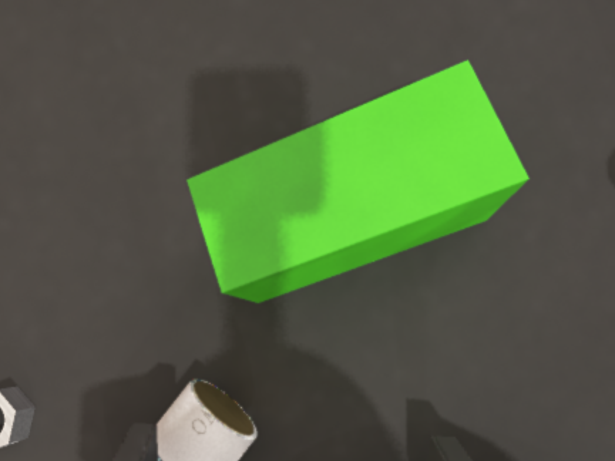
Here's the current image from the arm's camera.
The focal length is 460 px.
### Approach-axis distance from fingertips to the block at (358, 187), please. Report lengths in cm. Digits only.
1.2

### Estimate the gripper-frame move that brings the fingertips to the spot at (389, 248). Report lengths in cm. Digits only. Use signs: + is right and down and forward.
(2.9, -4.9, 2.9)

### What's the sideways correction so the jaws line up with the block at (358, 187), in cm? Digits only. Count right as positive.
1.5

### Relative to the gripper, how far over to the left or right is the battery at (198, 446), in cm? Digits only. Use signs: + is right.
-2.5

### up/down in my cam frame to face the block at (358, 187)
up

